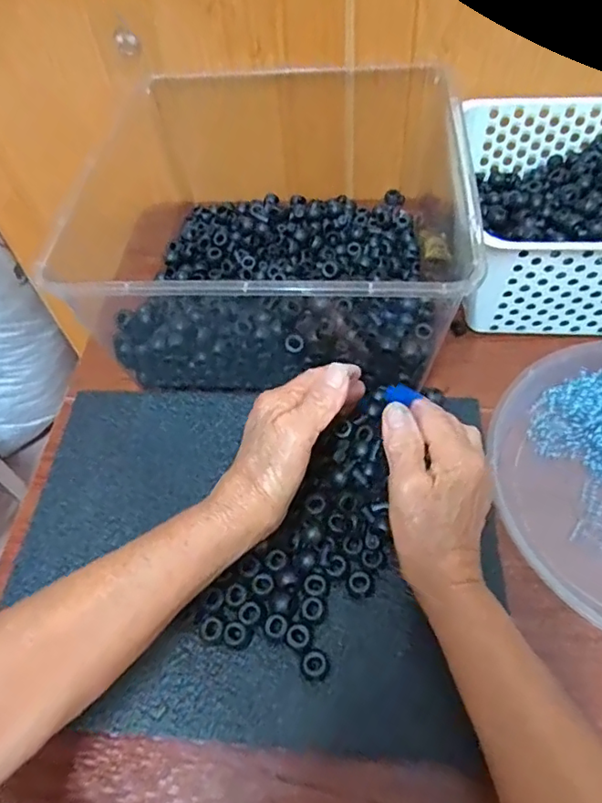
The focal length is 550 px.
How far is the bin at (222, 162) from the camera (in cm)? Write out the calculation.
Edge pixels: (42, 258), (484, 255)
True span ≈ 39.9 cm
Span in the image = √((484 - 42)² + (258 - 255)²) = 442 px
Distance from the camera = focal length × true span / span in the image = 550 × 39.9 / 442 = 49.6 cm
